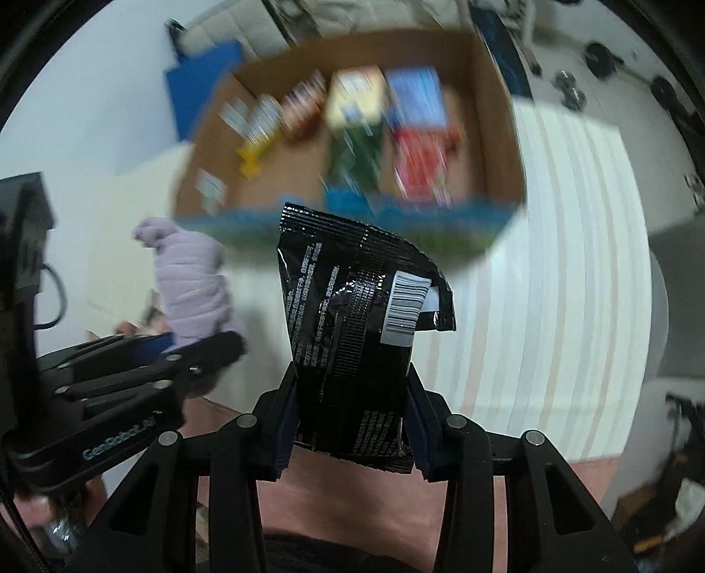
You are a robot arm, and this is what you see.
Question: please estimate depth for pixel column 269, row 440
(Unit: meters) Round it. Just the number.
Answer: 0.07

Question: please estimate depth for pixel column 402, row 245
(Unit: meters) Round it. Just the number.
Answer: 0.09

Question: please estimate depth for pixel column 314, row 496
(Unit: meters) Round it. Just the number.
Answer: 0.27

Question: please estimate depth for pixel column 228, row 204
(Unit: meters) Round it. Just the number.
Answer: 0.31

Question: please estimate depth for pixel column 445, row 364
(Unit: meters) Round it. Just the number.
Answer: 0.24

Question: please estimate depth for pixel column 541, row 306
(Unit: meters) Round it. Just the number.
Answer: 0.22

